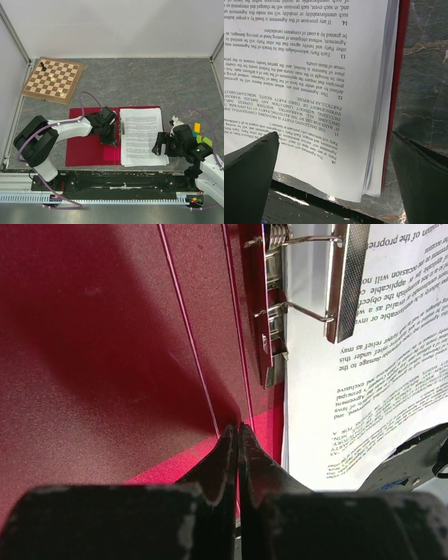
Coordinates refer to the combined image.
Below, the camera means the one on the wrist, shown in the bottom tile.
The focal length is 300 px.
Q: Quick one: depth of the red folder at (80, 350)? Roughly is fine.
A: Approximately 10 cm.
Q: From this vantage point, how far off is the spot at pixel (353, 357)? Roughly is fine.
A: Approximately 13 cm.
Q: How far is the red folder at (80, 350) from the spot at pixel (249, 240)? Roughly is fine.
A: Approximately 6 cm.
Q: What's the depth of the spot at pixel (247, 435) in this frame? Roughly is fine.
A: Approximately 13 cm.
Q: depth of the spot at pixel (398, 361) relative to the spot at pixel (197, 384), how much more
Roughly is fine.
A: Approximately 3 cm.
